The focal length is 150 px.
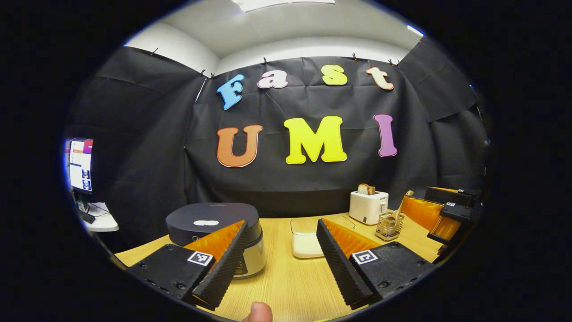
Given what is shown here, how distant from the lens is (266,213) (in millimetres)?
761

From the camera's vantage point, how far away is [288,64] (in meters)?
0.856

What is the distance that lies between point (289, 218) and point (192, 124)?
101.4cm

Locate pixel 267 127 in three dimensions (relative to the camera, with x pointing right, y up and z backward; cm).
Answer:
(-10.6, 24.0, -83.3)

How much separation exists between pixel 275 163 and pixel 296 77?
706 millimetres

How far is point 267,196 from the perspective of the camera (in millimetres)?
754

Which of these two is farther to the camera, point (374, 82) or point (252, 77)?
point (252, 77)

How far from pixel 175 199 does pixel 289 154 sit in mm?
835

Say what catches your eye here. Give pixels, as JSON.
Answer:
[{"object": "clear container", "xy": [307, 238]}, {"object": "dark-lidded rice cooker", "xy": [214, 224]}, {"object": "wire chopstick holder", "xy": [387, 227]}]

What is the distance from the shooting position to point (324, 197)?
725mm

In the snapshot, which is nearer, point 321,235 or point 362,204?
point 321,235

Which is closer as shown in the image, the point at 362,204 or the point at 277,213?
the point at 362,204

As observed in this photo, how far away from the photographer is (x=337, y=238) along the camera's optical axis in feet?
0.319

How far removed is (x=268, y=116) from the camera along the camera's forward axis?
843mm

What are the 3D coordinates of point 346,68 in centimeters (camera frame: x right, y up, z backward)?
(44.3, 76.7, -73.3)

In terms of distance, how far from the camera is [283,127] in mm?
802

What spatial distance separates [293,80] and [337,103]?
36.6 centimetres

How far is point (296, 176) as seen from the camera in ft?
2.463
